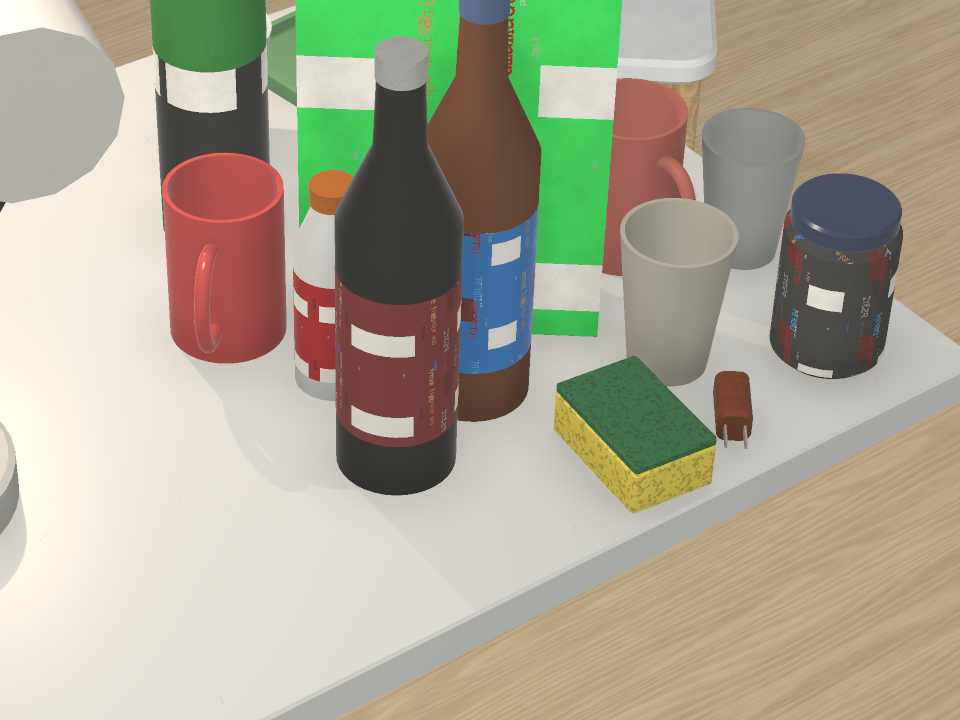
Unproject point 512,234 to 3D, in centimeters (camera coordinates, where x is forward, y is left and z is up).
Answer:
(158.1, -2.0, 7.7)

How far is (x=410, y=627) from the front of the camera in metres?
1.52

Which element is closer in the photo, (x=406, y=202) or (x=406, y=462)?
(x=406, y=202)

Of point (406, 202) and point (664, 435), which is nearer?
point (406, 202)

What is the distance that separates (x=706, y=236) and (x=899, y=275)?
1.66 m

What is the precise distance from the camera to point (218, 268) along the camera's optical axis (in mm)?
1656

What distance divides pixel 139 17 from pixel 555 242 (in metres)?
2.14

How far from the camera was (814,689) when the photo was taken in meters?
2.73

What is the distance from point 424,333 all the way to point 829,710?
1296mm

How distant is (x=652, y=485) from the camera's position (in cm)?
159.5

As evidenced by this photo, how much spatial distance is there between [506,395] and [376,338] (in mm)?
155

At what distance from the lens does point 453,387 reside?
158.5cm

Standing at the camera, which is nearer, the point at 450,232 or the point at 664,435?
the point at 450,232

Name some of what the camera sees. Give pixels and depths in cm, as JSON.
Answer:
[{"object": "sponge", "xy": [634, 434], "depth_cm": 160.2}, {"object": "plug", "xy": [732, 406], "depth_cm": 164.7}]

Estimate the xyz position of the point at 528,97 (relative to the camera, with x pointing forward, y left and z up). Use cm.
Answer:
(161.9, -3.0, 16.4)

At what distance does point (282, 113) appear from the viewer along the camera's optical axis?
6.353 feet

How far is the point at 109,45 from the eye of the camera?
3.66m

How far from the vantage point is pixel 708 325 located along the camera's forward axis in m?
1.67
